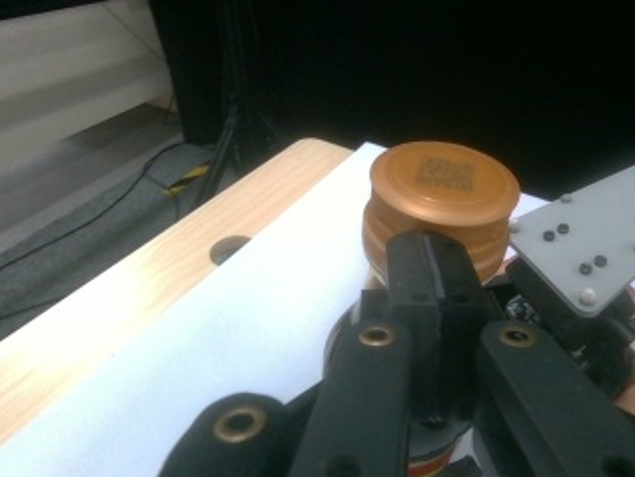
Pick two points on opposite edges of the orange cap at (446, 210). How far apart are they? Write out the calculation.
Physical span ≈ 3.7 cm
Opposite edges: (366, 209), (510, 212)
Apparent span = √((510 − 366)² + (212 − 209)²) = 144 px
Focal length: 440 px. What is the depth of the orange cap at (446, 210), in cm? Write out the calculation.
Depth = focal length × physical span ÷ apparent span = 440 × 3.7 ÷ 144 = 11.3 cm
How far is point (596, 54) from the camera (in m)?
0.771
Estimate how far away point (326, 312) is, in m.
0.380
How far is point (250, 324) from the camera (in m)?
0.363
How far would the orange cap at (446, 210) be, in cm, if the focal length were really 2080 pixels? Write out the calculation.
Depth = focal length × physical span ÷ apparent span = 2080 × 3.7 ÷ 144 = 53.4 cm
